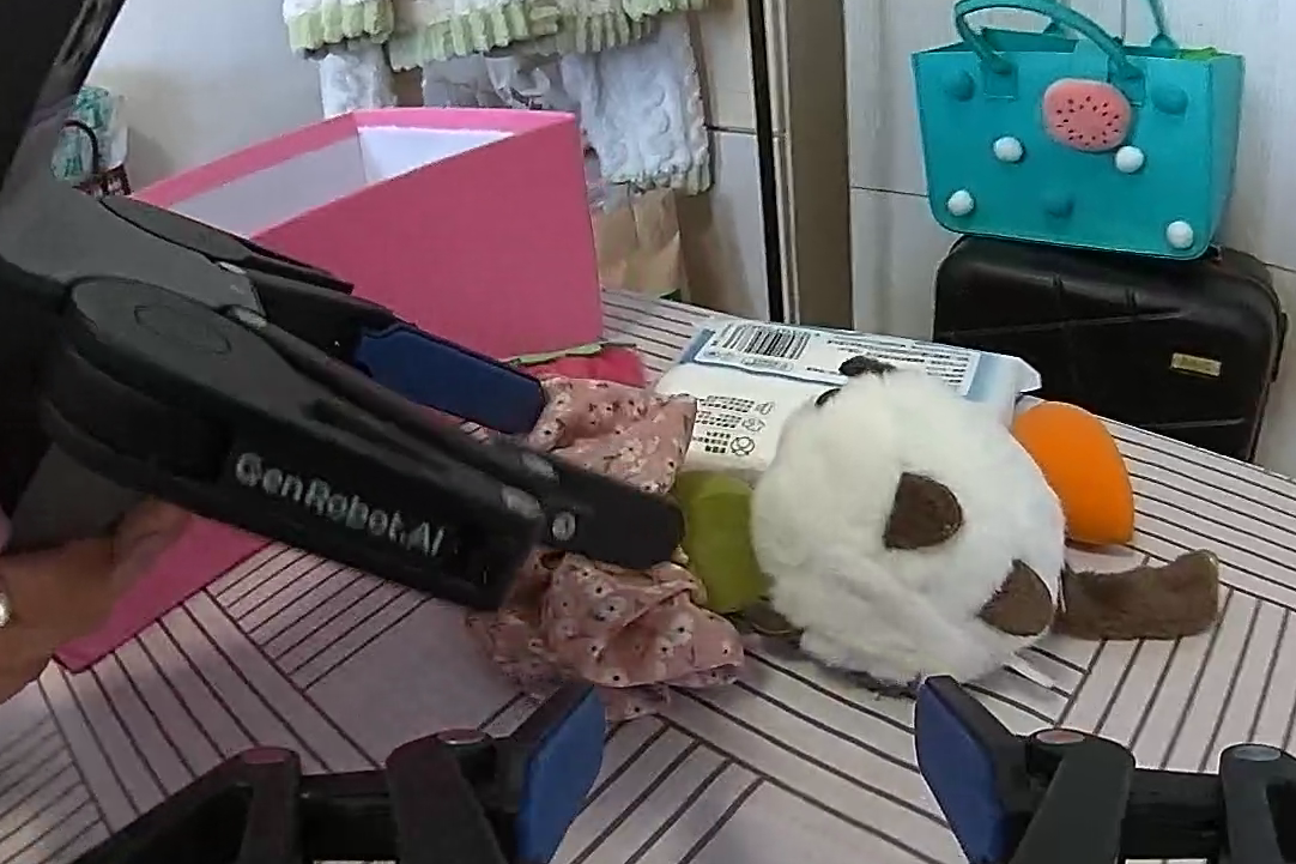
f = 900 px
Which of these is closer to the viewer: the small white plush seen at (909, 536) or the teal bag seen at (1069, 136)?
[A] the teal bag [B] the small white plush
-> B
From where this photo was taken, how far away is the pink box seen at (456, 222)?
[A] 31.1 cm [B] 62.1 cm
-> A
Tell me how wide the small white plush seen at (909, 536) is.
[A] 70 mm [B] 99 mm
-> A
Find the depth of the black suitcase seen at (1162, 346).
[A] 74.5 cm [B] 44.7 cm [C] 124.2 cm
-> A
